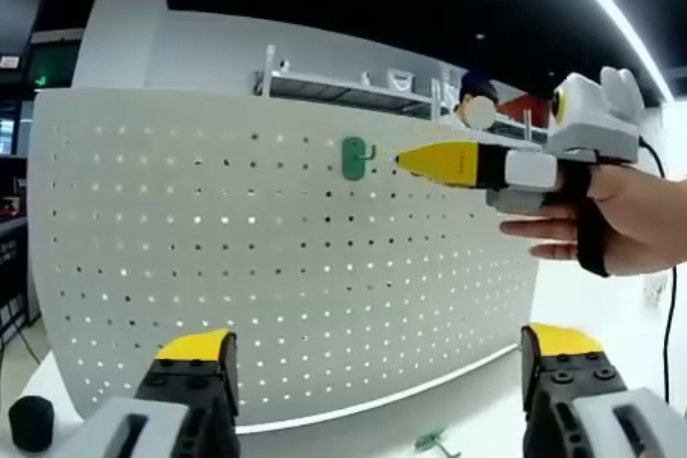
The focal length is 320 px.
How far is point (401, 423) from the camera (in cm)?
31.4
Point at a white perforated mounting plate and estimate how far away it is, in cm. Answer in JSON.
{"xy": [279, 253], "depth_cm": 29.7}
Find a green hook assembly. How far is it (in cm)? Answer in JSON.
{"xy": [355, 160], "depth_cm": 33.4}
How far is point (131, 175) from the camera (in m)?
0.23
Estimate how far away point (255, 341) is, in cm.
28.2
